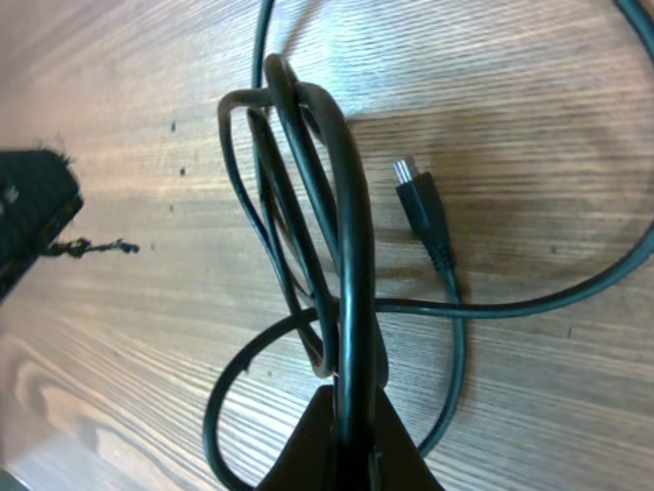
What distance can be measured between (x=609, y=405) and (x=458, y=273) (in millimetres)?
77

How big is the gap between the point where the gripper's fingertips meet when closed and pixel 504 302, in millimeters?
112

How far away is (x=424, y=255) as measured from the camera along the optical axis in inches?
7.93

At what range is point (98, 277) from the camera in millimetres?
399

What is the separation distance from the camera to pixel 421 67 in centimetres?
18.7

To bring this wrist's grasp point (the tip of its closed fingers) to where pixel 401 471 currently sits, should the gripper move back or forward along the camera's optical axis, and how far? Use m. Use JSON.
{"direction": "back", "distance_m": 0.036}

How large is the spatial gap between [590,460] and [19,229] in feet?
0.713

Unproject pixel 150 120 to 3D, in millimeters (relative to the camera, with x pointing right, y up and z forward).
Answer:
(-122, 87, 313)

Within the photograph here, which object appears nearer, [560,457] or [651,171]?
[651,171]

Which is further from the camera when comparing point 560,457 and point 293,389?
point 293,389

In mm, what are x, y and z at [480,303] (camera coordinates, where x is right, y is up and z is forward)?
(67, -25, 189)

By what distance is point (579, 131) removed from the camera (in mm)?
155

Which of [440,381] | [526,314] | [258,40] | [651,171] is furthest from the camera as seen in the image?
[258,40]

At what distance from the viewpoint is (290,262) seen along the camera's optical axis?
0.819ft

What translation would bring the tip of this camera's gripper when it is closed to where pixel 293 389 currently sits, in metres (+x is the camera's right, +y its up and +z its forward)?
(-0.025, -0.053, 0.176)

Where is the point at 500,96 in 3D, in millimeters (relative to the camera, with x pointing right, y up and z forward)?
(69, 59, 170)

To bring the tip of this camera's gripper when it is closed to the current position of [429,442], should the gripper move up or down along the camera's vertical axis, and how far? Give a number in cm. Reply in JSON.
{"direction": "down", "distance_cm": 6.1}

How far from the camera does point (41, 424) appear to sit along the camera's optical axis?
559 mm

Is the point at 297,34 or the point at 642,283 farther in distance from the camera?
the point at 297,34

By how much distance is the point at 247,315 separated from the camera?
0.285 metres

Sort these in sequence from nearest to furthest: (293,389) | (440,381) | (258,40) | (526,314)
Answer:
(526,314)
(440,381)
(258,40)
(293,389)

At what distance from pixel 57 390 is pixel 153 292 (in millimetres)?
262

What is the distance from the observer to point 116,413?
0.427 m

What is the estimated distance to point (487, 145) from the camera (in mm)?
176

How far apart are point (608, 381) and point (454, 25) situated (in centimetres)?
15.3

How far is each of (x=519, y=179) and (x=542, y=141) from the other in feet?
0.054

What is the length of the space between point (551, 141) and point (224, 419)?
27.8 cm
